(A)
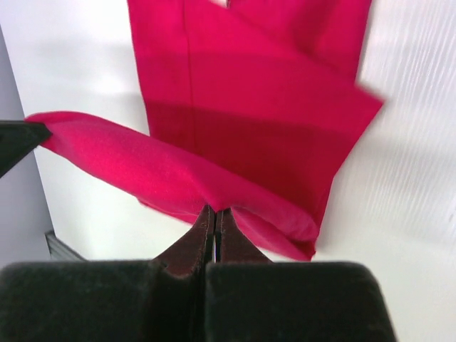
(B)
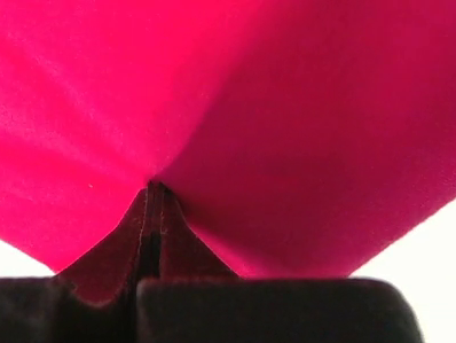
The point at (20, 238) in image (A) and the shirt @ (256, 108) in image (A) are 77.3 cm apart.
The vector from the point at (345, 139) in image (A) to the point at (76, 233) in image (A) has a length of 62.8 cm.
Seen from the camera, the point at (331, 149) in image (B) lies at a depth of 13.5 cm.
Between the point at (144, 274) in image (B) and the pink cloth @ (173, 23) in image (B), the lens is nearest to the point at (144, 274) in image (B).
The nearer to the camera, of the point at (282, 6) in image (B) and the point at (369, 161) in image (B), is the point at (282, 6) in image (B).
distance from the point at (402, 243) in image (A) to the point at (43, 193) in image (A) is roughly 80.7 cm
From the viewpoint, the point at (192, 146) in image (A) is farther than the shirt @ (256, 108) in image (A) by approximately 6.3 cm.
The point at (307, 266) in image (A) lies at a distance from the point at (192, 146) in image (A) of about 29.6 cm.
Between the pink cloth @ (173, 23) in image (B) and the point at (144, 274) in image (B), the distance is 7.0 cm.
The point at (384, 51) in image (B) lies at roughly 12.0 cm from the camera.
